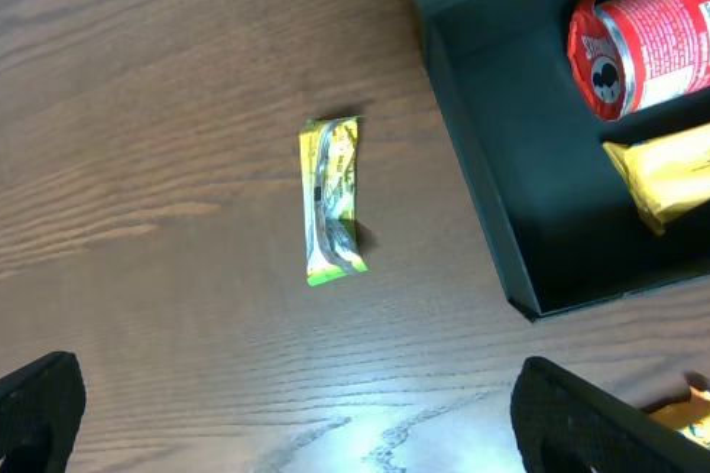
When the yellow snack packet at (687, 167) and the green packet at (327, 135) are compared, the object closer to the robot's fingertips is the green packet.
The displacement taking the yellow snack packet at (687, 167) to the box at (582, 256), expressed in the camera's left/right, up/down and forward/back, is 3.8 cm left, 5.5 cm down and 3.9 cm forward.
